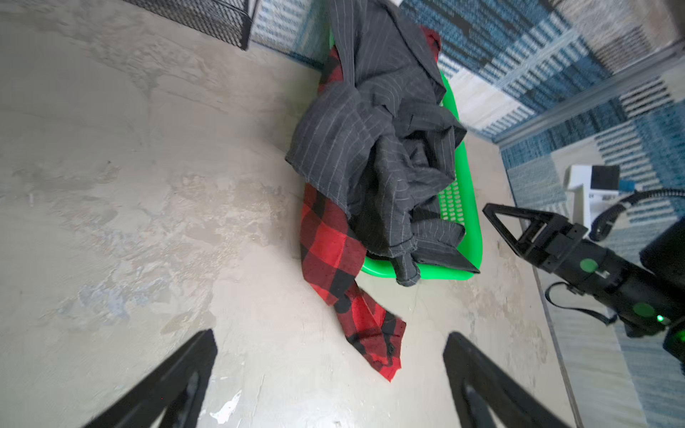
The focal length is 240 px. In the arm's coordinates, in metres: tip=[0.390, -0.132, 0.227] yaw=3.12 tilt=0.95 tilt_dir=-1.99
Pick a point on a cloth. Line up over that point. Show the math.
Cloth: pixel (376, 138)
Where the gripper would land: (236, 323)
Error right in the image ≈ 0.126 m
Error up in the image ≈ 0.201 m
Image right, in the arm's axes = (cos(yaw), sin(yaw)) = (cos(3.12), sin(3.12)) = (-1.000, 0.022)
Image up, in the arm's axes = (-sin(yaw), cos(yaw)) = (-0.022, -1.000)
Move = error right · image right + error up · image up = 0.126 · (-1.000, 0.022) + 0.201 · (-0.022, -1.000) = (-0.130, -0.198) m
Goal = tip + move = (0.390, -0.132) + (-0.130, -0.198) = (0.260, -0.330) m
Distance to move = √((-0.130)² + (-0.198)²) = 0.237 m
Lined up before moving (within 0.02 m)? 0.237 ≥ 0.02, so no
